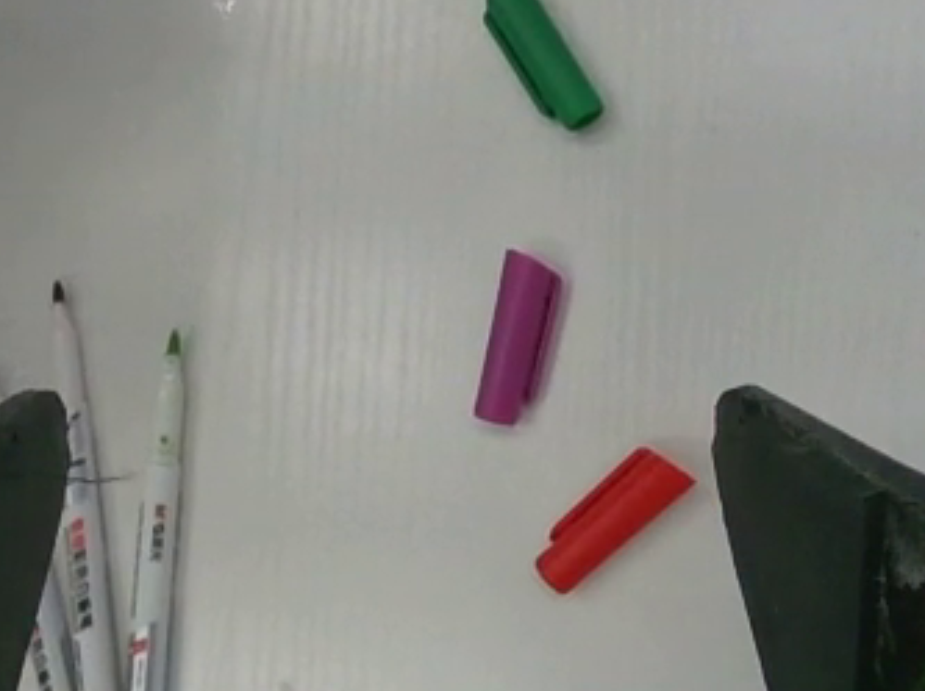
Sliding the red cap @ 645,484 straight sideways out of the frame, which way is the longer trip, left or right?
Left
If a level laser beam moves downward across the image from its top, which of the red cap @ 645,484 or the green cap @ 534,48 does it cross first?
The green cap
